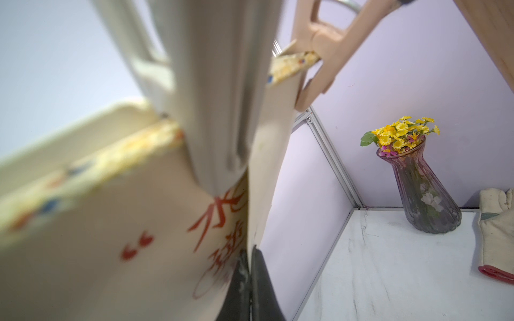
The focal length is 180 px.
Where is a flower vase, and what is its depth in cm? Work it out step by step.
Location: (432, 211)
Edge pixels: (404, 152), (442, 232)
Size in pixels = √((442 - 404)² + (232 - 152)²) = 89 px
Actual size ≈ 20.8 cm
Depth = focal length × actual size / size in pixels = 180 × 20.8 / 89 = 42.1 cm
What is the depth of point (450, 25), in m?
0.36
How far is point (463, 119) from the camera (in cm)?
41.1
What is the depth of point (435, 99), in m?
0.42
